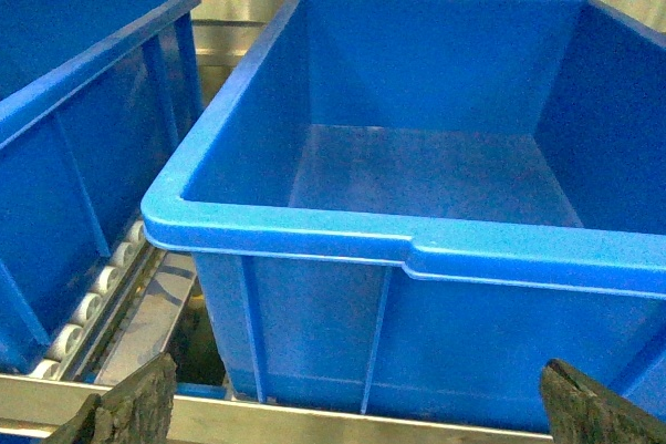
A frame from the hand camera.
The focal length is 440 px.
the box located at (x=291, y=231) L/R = left
